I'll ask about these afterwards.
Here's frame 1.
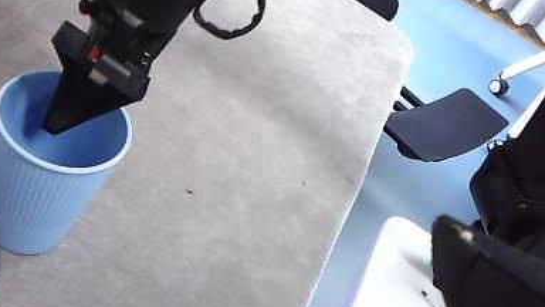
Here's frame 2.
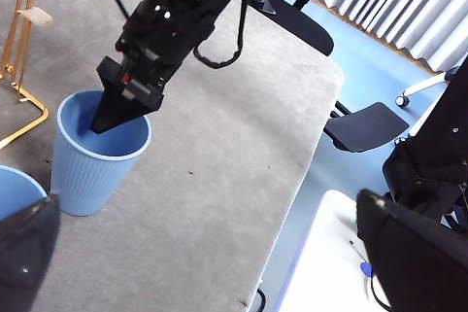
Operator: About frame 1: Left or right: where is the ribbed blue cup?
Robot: left
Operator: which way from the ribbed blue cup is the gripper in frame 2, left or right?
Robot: right
